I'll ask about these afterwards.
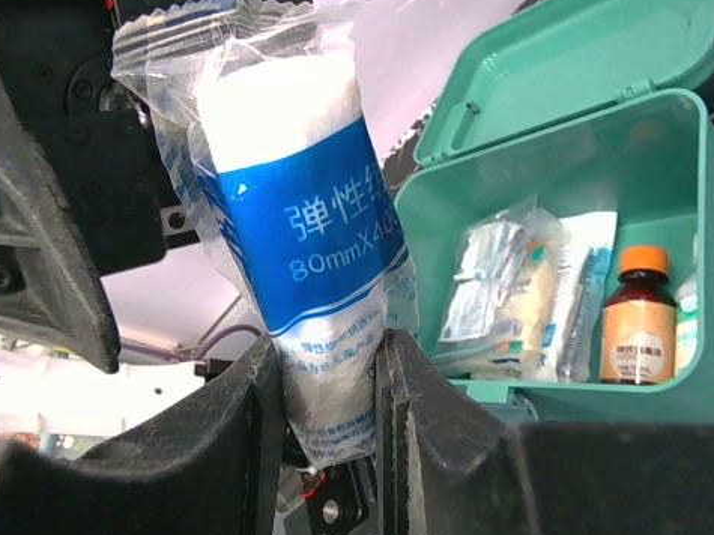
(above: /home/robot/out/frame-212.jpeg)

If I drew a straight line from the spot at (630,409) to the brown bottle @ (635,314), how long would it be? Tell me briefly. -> Roughly 8.9 centimetres in a straight line.
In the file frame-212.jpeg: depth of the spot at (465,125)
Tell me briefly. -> The depth is 47.2 centimetres.
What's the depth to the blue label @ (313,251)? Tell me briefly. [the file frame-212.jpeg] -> It's roughly 11.4 centimetres from the lens.
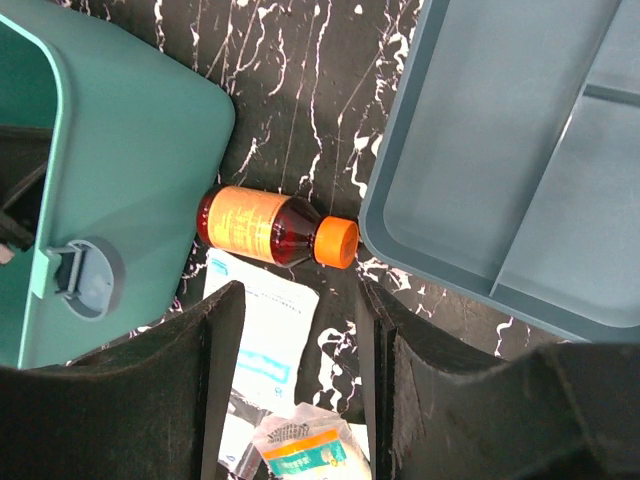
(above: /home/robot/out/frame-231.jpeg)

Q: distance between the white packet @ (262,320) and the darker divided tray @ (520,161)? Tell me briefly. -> Close to 19.0 centimetres.
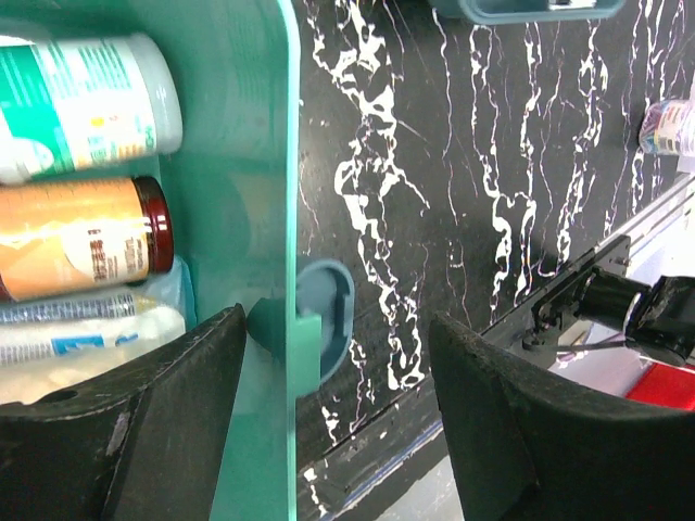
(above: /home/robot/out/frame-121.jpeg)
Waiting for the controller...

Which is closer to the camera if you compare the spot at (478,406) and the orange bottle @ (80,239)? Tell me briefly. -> It's the spot at (478,406).
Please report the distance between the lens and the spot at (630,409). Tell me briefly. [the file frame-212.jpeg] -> Depth: 27.7 centimetres.
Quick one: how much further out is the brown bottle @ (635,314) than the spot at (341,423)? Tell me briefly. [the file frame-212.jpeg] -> by 21.2 centimetres
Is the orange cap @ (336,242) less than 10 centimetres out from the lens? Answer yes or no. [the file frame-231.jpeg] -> no
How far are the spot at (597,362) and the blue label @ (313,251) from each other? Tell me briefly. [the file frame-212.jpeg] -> roughly 33.5 centimetres
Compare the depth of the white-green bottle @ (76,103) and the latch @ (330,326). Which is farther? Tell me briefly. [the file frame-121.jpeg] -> It would be the latch.
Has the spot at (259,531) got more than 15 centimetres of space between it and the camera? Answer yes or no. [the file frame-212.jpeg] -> no
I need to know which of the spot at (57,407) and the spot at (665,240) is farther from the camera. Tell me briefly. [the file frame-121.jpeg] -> The spot at (665,240) is farther.
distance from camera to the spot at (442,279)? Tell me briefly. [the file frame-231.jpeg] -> 20.4 centimetres or so.
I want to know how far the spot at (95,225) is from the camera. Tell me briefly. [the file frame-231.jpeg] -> Around 21.3 centimetres.
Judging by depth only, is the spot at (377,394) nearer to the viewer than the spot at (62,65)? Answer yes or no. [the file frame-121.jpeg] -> no
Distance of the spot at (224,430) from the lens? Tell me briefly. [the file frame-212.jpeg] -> Somewhere near 8.0 centimetres.
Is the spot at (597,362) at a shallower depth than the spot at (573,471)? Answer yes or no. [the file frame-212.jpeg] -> no
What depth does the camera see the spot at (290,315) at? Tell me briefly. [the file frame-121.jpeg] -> Maybe 12.5 centimetres.
